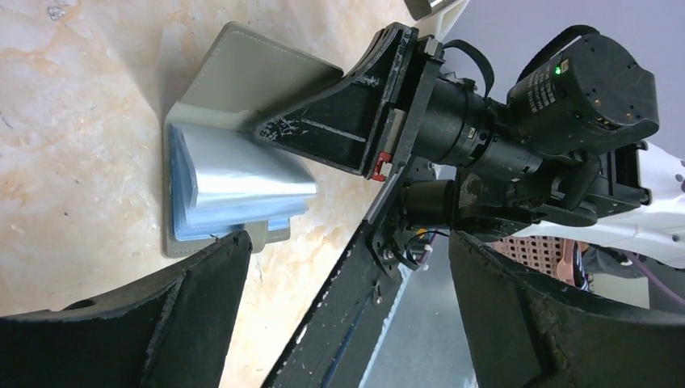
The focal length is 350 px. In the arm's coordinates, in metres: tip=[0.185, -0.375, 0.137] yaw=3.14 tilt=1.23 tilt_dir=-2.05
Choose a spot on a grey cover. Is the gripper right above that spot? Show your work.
Grey cover: at (242, 77)
Spot straight below the gripper: (194, 237)
Gap right in the image ≈ -0.003 m
Gap up in the image ≈ 0.094 m
Image right, in the arm's axes = (cos(yaw), sin(yaw)) = (cos(3.14), sin(3.14)) = (-1.000, 0.002)
Image up, in the arm's axes = (-sin(yaw), cos(yaw)) = (-0.002, -1.000)
Move = gap right · image right + gap up · image up = -0.003 · (-1.000, 0.002) + 0.094 · (-0.002, -1.000) = (0.003, -0.094) m
Target = tip + move = (0.185, -0.375) + (0.003, -0.094) = (0.188, -0.469) m
Distance to move = √(0.003² + (-0.094)²) = 0.094 m
Lined up (within 0.02 m)? 0.094 ≥ 0.02, so no
